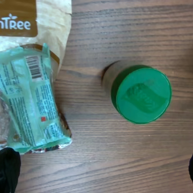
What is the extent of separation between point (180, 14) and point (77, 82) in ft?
0.603

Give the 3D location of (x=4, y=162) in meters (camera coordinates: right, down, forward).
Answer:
(-0.045, 0.032, 0.086)

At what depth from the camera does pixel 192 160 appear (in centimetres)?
9.1

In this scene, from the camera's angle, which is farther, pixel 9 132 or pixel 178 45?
pixel 178 45

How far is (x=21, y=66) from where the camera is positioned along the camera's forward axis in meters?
0.188

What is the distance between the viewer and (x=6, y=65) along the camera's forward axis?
0.185 meters

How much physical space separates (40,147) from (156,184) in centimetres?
25.4

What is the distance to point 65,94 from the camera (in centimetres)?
26.1

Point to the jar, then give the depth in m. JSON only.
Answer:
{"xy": [140, 94], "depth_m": 0.189}

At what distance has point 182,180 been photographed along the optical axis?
13.73 inches

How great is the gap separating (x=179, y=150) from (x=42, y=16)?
321 mm

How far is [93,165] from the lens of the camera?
0.997 ft

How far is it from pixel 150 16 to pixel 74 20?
0.110m

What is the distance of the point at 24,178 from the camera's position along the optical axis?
0.949ft

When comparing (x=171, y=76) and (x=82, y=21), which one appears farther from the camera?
(x=171, y=76)

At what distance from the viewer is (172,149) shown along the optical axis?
0.322 meters

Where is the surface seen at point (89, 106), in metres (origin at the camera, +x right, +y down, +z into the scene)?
(-0.011, 0.015, 0.273)

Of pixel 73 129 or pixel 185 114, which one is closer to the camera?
pixel 73 129
